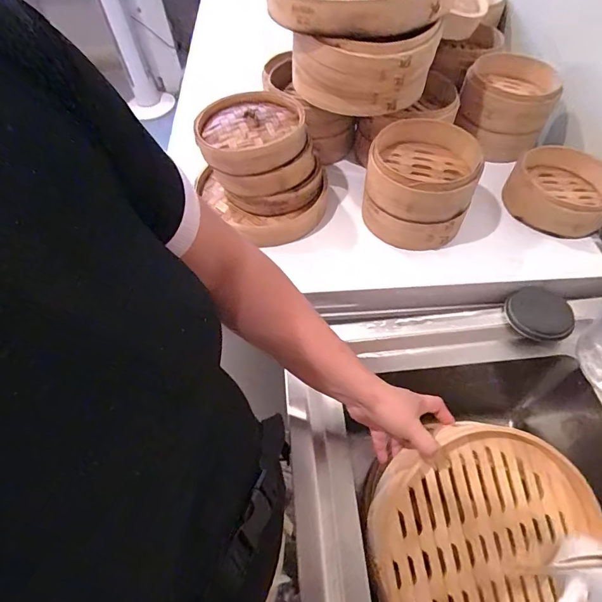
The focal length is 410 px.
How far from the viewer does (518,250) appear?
1.871 ft

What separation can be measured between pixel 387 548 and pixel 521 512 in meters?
0.155

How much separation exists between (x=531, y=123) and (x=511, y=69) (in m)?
0.101

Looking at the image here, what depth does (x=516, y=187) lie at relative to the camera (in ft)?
1.864

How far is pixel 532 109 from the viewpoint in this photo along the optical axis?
2.050 feet

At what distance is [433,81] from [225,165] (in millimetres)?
385

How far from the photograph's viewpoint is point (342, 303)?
562mm

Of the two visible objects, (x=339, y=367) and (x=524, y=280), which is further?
(x=524, y=280)

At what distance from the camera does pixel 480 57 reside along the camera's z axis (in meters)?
0.658

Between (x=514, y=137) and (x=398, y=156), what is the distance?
21.9cm

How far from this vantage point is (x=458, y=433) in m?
0.432

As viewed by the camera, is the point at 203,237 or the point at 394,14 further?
the point at 394,14

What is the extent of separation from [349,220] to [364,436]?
33.9cm

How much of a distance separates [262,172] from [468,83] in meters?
0.364

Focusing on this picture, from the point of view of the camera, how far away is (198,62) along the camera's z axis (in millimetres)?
1493

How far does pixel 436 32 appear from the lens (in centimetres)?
48.5

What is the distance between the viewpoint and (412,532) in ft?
1.405

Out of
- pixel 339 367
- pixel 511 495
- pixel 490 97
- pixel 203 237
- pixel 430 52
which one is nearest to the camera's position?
pixel 203 237

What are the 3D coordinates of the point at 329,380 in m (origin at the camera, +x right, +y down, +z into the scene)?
(0.029, 0.080, 0.411)

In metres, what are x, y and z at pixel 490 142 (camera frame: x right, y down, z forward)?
(0.311, -0.260, 0.667)

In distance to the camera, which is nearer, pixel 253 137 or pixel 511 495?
pixel 511 495

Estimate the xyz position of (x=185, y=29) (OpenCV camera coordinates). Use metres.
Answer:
(-0.617, -1.457, 2.177)

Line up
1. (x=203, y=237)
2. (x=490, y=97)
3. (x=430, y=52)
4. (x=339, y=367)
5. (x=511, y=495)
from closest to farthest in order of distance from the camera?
(x=203, y=237)
(x=339, y=367)
(x=511, y=495)
(x=430, y=52)
(x=490, y=97)
